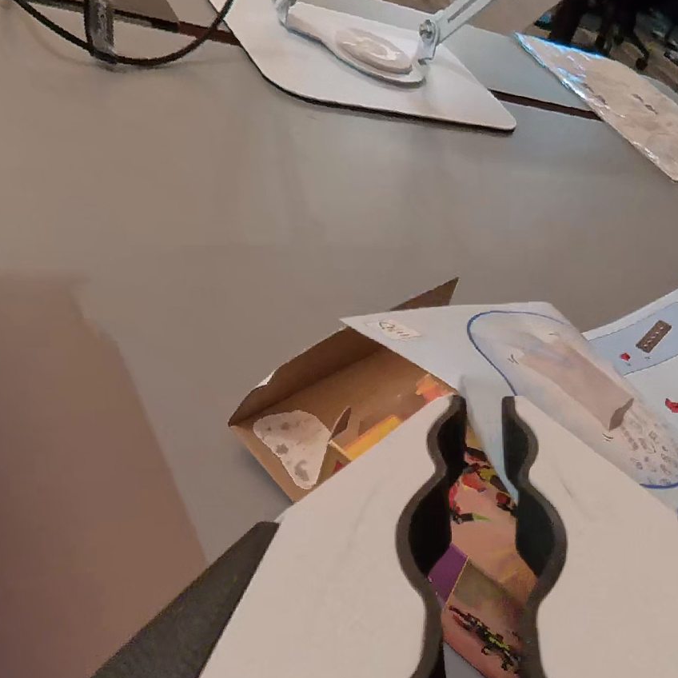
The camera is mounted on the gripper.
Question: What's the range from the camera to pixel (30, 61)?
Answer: about 42.5 centimeters

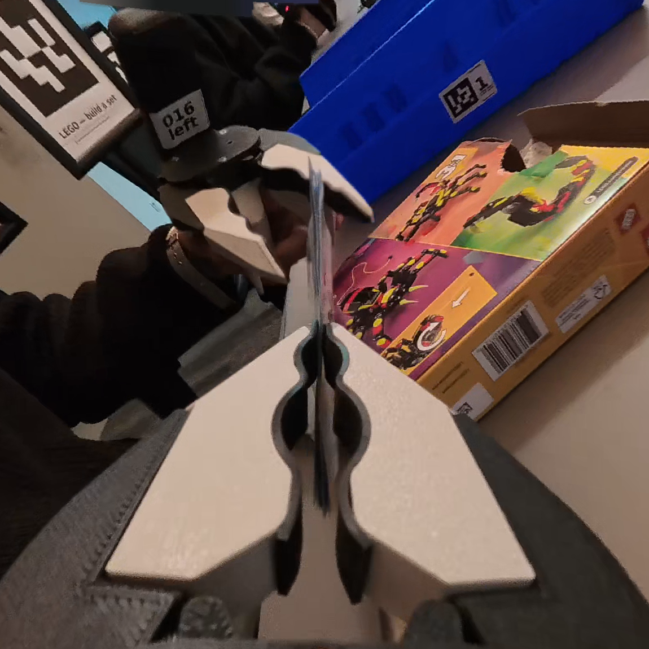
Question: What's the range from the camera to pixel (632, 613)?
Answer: about 5.7 centimeters

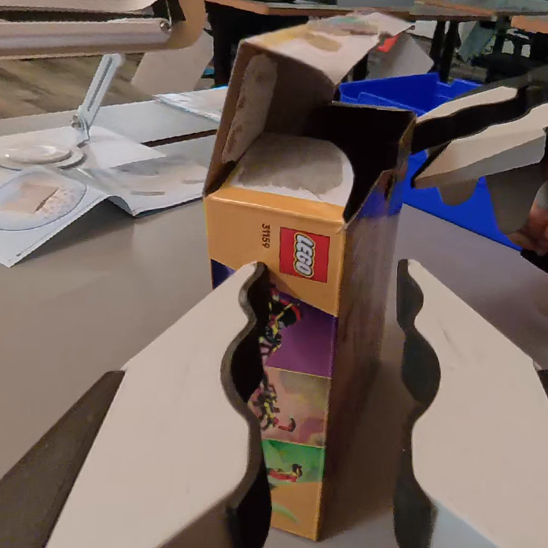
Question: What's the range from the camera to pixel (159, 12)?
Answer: about 52.9 centimeters

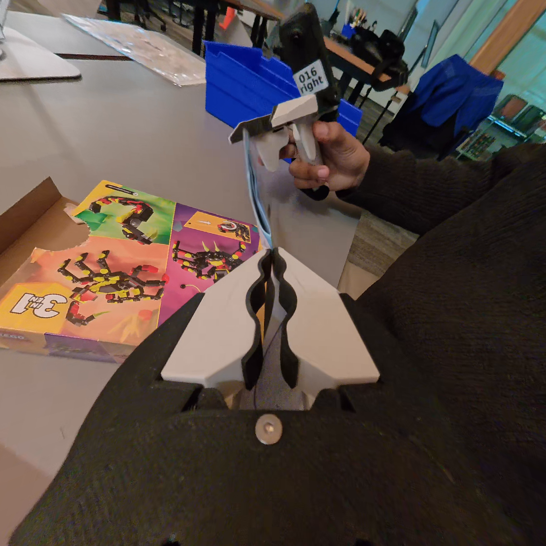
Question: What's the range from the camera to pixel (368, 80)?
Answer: about 139.7 centimeters

